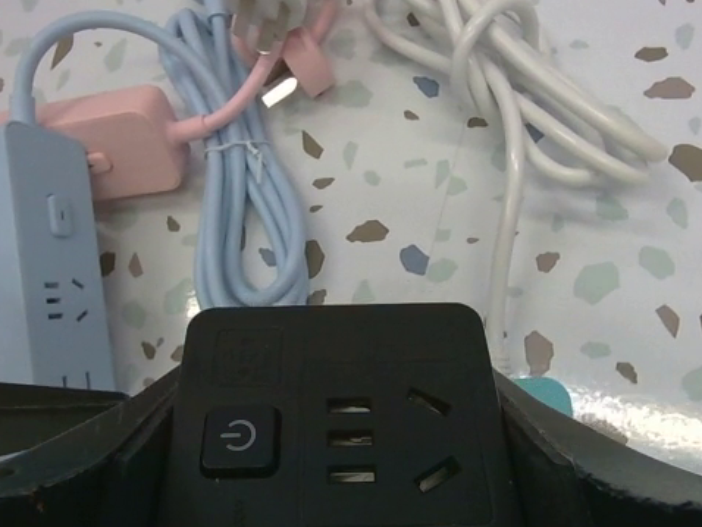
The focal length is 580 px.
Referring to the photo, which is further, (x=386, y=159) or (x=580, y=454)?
(x=386, y=159)

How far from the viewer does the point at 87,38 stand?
34.7 centimetres

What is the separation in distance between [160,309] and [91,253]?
0.144 feet

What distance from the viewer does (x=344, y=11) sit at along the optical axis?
1.043ft

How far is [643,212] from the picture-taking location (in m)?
0.254

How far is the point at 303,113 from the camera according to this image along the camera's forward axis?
0.302m

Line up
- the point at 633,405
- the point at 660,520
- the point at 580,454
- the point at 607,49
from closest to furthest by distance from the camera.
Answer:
1. the point at 660,520
2. the point at 580,454
3. the point at 633,405
4. the point at 607,49

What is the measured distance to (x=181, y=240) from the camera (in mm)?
292

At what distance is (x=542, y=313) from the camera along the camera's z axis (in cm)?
24.8

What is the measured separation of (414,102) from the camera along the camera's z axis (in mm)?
292

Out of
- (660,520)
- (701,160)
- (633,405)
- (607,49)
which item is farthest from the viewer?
(607,49)

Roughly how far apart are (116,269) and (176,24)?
0.127 m

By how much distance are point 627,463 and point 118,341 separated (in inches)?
9.94

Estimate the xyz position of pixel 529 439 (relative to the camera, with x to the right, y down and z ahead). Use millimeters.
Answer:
(29, 28, 91)

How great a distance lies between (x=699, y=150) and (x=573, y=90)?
7.9cm

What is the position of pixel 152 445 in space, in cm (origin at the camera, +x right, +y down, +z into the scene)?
(-3.3, 3.0, 9.3)

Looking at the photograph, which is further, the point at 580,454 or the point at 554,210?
the point at 554,210

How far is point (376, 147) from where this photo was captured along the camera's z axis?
0.288 meters

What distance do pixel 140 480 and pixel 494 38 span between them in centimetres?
21.2

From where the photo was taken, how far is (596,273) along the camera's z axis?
0.249 metres

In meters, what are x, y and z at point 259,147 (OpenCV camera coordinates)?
(-0.044, -0.055, 0.279)

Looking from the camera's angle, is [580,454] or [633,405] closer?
[580,454]

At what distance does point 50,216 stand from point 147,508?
182 mm
